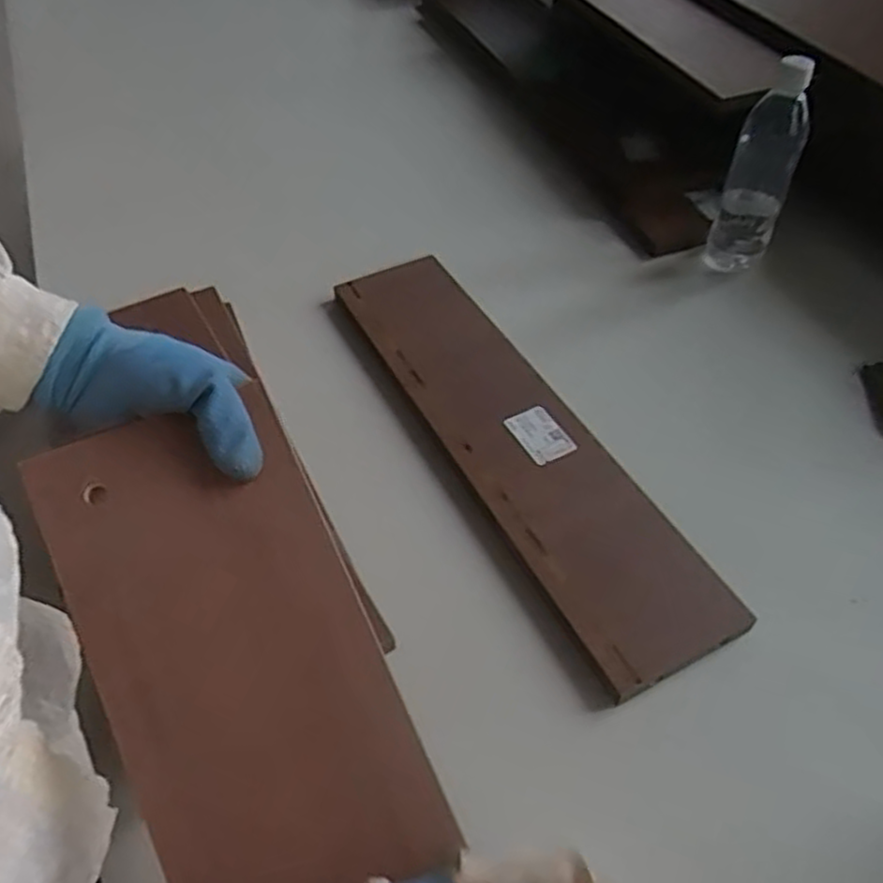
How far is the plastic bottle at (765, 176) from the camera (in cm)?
78.4
